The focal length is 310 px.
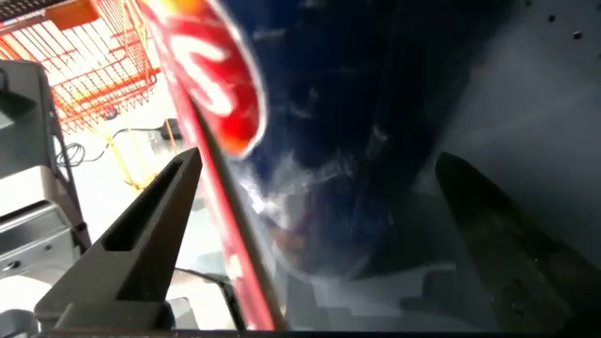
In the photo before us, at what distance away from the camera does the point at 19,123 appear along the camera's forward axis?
0.38 metres

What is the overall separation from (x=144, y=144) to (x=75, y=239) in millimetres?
1033

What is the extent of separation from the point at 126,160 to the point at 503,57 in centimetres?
134.7

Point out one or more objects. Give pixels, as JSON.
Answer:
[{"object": "can", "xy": [319, 141]}, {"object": "orange cart", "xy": [103, 56]}]

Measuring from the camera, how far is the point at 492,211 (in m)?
0.09

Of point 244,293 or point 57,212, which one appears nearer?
point 244,293

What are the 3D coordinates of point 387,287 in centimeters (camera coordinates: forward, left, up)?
(18.9, -5.3, -7.4)

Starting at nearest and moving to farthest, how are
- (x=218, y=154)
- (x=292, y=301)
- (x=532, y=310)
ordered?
(x=532, y=310) → (x=292, y=301) → (x=218, y=154)

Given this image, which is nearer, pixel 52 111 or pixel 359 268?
pixel 359 268

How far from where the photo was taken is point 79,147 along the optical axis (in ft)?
4.40

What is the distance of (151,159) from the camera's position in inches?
48.62

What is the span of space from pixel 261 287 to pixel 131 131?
1338mm

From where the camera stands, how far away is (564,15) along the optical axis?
24.5 cm

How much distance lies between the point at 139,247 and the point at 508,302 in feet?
0.32

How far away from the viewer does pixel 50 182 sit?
0.34 meters

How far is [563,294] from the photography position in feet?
0.22

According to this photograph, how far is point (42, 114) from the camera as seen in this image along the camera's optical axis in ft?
1.28

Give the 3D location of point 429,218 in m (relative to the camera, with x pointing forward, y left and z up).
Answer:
(0.209, -0.088, -0.035)
